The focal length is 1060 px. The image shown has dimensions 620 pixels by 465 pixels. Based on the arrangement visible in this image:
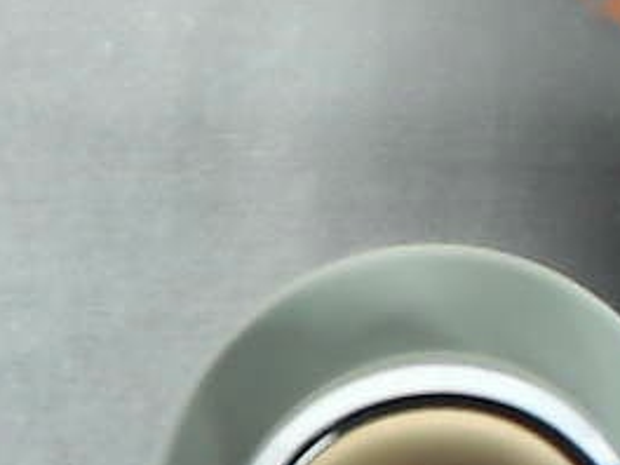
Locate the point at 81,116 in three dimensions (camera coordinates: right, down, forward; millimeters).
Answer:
(-98, -50, 484)

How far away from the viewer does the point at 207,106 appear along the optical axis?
18.58 inches

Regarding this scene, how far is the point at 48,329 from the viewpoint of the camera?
1.526ft

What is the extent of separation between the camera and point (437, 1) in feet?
1.50

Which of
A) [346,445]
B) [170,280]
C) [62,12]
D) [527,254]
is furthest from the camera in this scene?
[62,12]

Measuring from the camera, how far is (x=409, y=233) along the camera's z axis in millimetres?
439

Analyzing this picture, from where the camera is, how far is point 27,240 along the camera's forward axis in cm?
47.6

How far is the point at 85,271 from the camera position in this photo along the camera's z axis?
467 millimetres

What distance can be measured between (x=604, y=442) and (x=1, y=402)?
394 millimetres

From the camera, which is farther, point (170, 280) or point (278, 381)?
point (170, 280)

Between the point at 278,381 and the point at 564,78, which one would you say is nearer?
the point at 278,381

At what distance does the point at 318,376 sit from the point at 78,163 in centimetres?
37.5

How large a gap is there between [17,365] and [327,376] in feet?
1.21

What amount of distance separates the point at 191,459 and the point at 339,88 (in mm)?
340

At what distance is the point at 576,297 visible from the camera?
0.13m

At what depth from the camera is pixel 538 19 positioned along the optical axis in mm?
446

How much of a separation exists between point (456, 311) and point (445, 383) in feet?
0.06

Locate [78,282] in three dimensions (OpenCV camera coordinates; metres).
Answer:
(-0.096, 0.021, 0.467)

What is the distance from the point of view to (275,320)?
0.13 m

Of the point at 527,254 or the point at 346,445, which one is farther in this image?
the point at 527,254

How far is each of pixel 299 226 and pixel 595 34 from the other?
0.15 m

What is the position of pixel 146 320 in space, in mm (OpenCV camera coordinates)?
(-67, 37, 457)

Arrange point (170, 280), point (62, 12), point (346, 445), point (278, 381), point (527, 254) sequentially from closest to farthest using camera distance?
point (346, 445), point (278, 381), point (527, 254), point (170, 280), point (62, 12)
